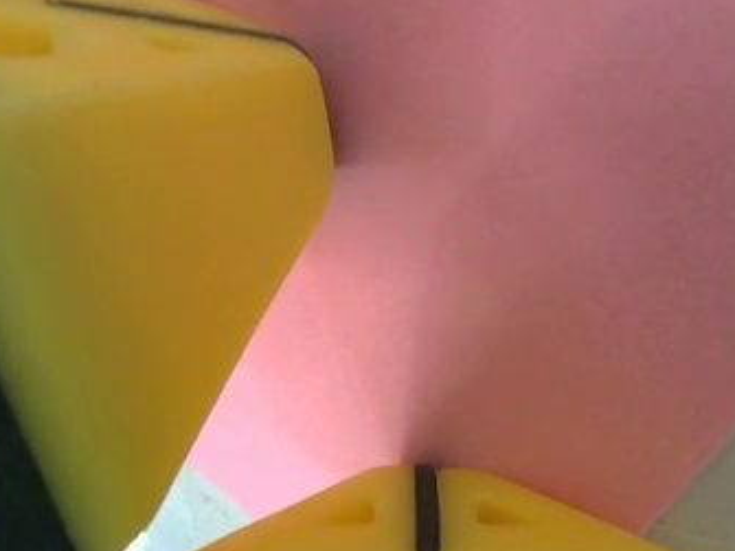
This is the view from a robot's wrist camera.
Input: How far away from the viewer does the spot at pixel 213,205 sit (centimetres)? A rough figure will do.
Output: Roughly 6 cm from the viewpoint.
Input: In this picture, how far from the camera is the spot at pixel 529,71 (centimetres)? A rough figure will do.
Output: The camera is 7 cm from the spot at pixel 529,71.
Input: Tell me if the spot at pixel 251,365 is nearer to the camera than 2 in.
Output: Nope
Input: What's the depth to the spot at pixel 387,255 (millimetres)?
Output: Maybe 85 mm.
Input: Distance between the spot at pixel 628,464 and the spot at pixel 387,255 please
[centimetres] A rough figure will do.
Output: They're about 3 cm apart.
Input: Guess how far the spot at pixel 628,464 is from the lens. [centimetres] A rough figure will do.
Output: The depth is 8 cm.
